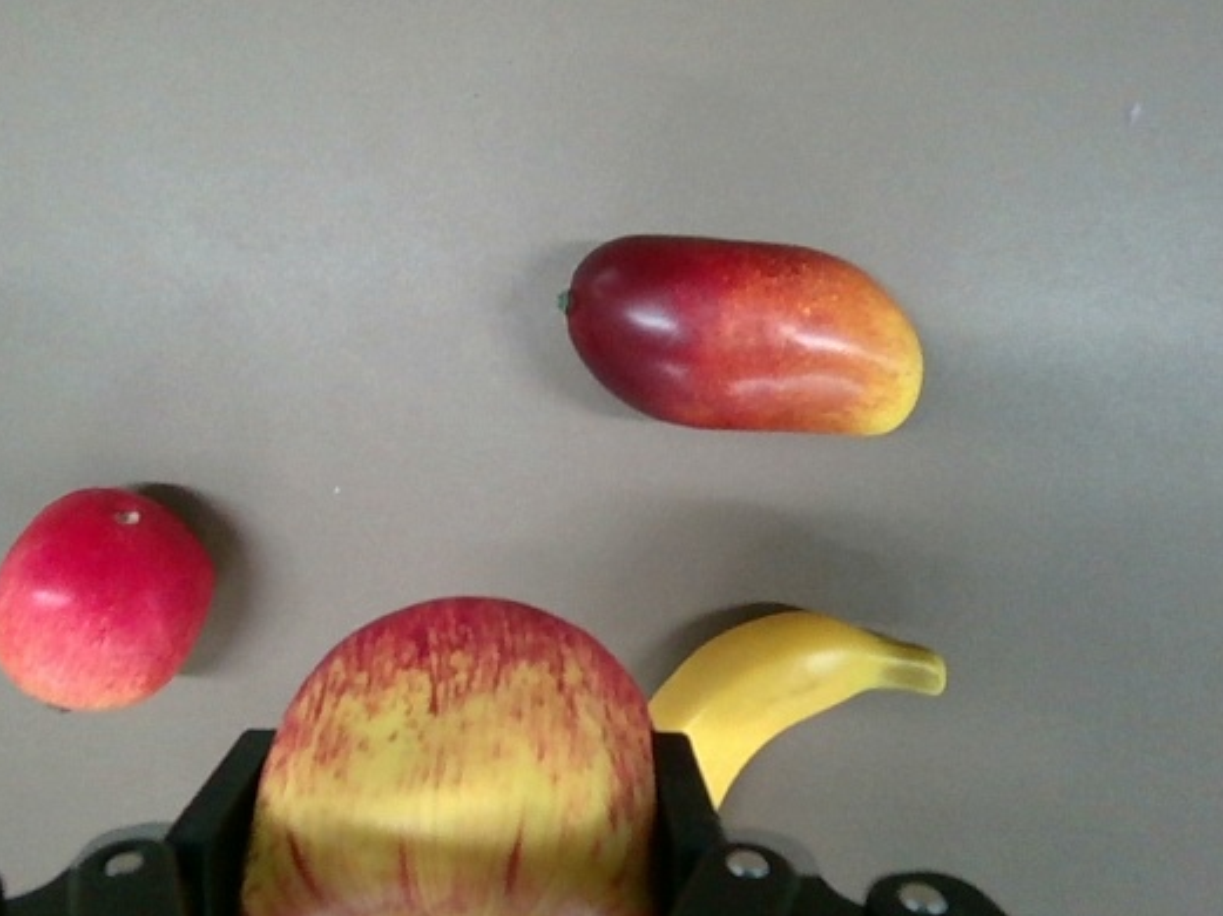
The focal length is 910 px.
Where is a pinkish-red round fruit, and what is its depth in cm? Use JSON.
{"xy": [102, 590], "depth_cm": 30.4}
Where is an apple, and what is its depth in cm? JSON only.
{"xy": [451, 825], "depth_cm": 11.7}
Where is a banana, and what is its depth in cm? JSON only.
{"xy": [775, 670], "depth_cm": 32.6}
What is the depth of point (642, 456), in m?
0.349
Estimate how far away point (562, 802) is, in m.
0.120
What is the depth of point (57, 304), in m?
0.357
